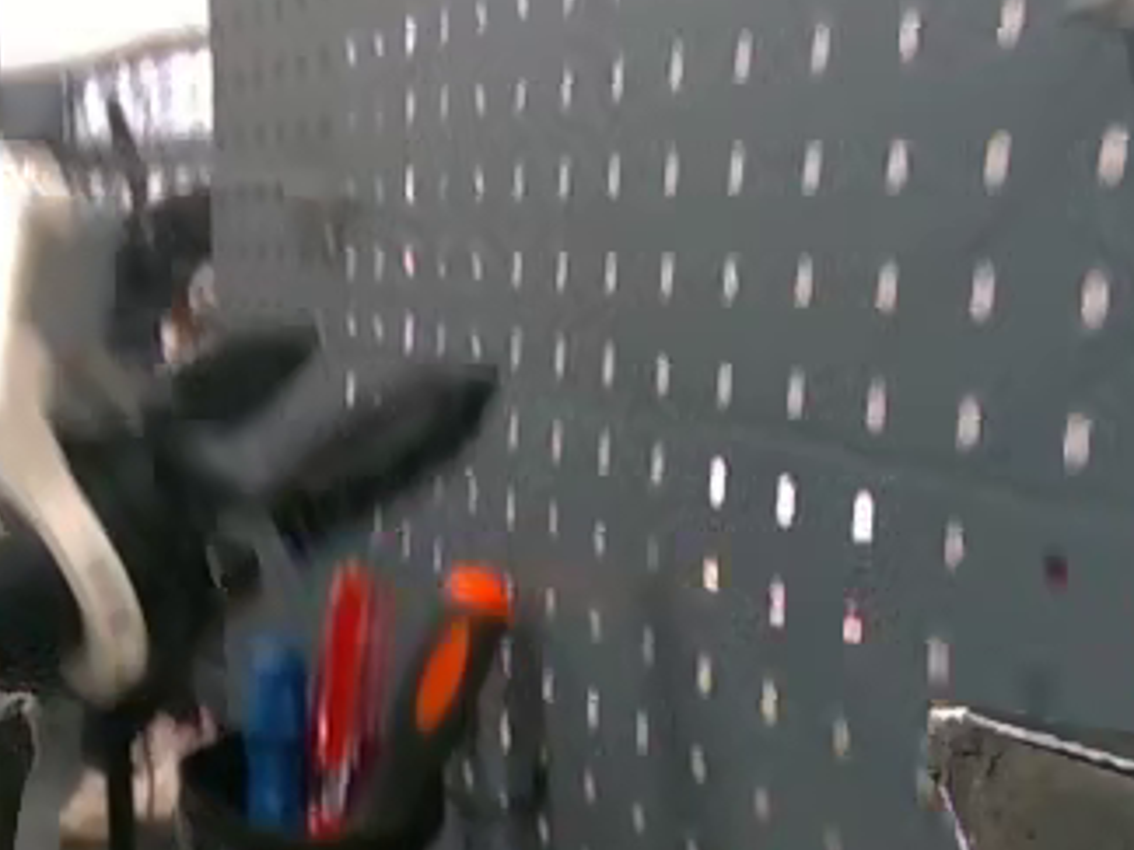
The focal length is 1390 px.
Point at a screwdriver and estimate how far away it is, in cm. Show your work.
Position in the image: (439, 683)
Opposite edges: (379, 828), (488, 570)
Span in pixels = √((488 - 379)² + (828 - 570)²) = 280 px
Actual span ≈ 8.9 cm
Distance = focal length · actual span / span in pixels = 1390 · 8.9 / 280 = 44.2 cm
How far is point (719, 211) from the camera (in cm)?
32.4
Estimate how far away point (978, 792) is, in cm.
10.2
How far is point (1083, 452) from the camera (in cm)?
24.3
